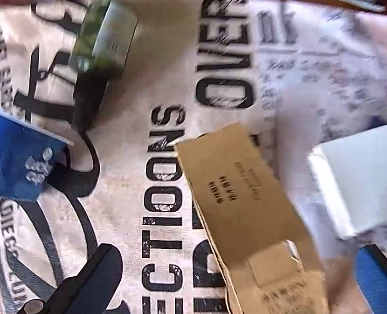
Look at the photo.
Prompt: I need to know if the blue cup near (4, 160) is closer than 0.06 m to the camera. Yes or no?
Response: No

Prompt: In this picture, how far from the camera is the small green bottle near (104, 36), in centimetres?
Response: Roughly 16.7 cm.

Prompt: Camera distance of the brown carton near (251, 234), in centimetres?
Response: 11.3 cm.

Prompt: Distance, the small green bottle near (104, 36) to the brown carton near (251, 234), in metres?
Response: They're about 0.146 m apart.

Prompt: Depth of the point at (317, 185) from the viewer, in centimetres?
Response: 15.6 cm, roughly.

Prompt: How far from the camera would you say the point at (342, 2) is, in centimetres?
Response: 23.1 cm.

